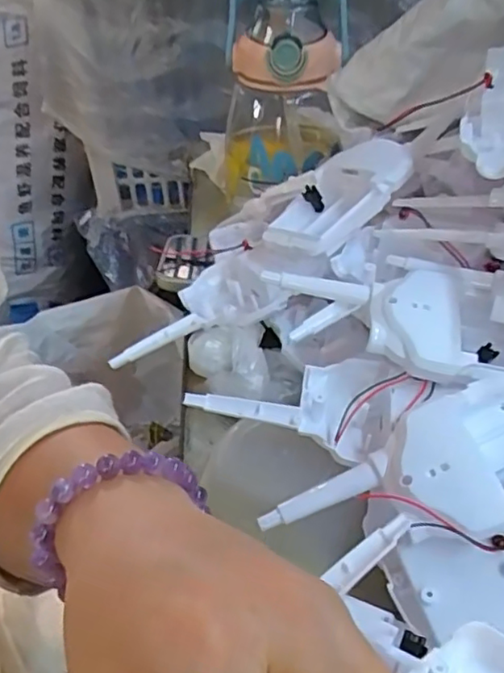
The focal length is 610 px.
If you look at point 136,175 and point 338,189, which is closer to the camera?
point 338,189

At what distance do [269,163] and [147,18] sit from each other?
566mm

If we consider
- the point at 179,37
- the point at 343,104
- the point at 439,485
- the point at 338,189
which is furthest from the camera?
the point at 179,37

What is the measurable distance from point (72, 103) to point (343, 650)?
106.2cm

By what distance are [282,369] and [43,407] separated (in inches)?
6.07

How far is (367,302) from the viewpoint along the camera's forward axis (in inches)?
12.90

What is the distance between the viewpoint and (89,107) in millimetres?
1026

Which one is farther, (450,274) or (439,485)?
(450,274)

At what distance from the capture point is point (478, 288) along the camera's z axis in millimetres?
339

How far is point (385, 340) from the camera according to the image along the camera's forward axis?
31.1 cm

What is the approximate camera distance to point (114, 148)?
104.9 centimetres

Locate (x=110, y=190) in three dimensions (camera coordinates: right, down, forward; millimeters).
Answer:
(-265, -272, 1163)

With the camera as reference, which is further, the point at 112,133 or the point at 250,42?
the point at 112,133

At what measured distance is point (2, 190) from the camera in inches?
51.51

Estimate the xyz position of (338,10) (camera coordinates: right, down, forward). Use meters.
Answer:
(0.077, -0.289, 0.561)

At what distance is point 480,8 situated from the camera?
0.381 m

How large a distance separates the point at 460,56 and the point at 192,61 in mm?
620

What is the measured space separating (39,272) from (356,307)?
123.4 cm

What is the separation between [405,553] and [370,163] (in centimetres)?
23.2

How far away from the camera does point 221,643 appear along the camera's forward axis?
0.127 m

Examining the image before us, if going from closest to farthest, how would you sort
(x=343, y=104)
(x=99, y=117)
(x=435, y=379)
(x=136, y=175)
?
(x=435, y=379), (x=343, y=104), (x=99, y=117), (x=136, y=175)

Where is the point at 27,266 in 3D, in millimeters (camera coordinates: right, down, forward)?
(-515, -159, 1407)

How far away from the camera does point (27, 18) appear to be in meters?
1.120
